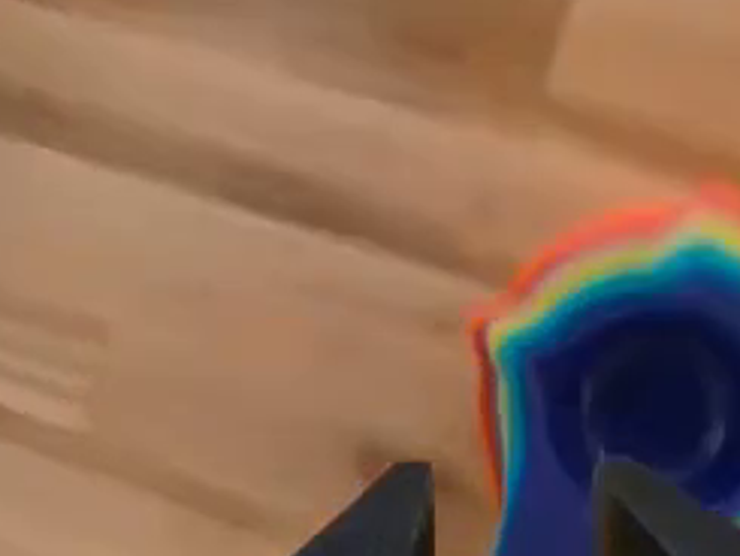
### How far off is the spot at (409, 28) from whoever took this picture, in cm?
29.8 cm

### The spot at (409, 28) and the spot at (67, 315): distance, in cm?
14.7 cm

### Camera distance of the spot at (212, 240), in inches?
12.5 in

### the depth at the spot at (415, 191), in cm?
29.9 cm

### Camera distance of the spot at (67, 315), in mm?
333 mm

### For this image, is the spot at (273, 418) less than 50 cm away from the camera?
yes

